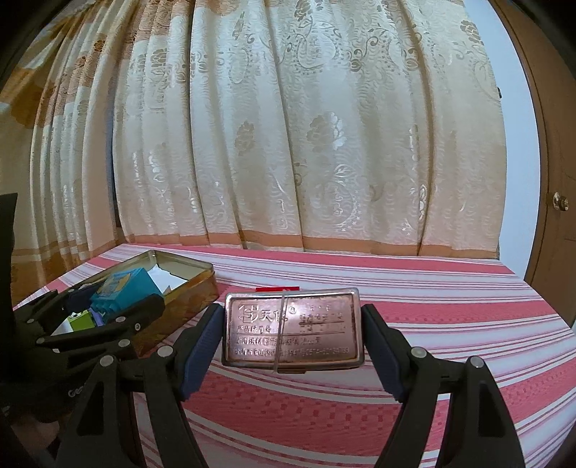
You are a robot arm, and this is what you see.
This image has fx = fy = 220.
Input: How far is the point at 278,422 from me, looking through this camera?
Output: 5.4 in.
Input: Which is closer to where the photo was taken from, the point at 329,253 or the point at 279,89?
Output: The point at 279,89.
Input: If I'm looking through this camera, how far away is the point at 406,315?
Output: 10.2 in.
Input: Assess if the point at 326,279 is at a larger distance from the camera than the point at 120,316.
Output: Yes.
Input: What's the range from the camera to the point at 210,78?
Output: 15.3 in.
